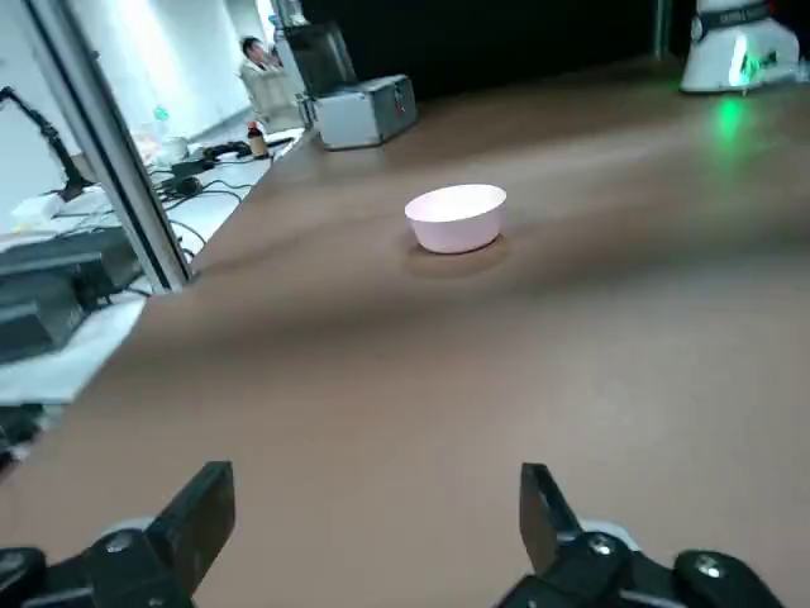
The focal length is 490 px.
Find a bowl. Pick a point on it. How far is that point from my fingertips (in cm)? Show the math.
Where the fingertips would meet: pixel (381, 470), depth ≈ 15.6 cm
Bowl: pixel (462, 224), depth ≈ 53.6 cm
Forward = object depth − fingertip depth = 53.6 − 15.6 = 38.0 cm
Right of the fingertips ≈ 6.9 cm
Down from the fingertips ≈ -14.4 cm
Distance = √(forward² + right² + down²) = √(38.0² + 6.9² + (-14.4)²) = 41.2 cm
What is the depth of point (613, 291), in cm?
43.9
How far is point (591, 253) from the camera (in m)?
0.504
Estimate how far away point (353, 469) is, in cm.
31.8
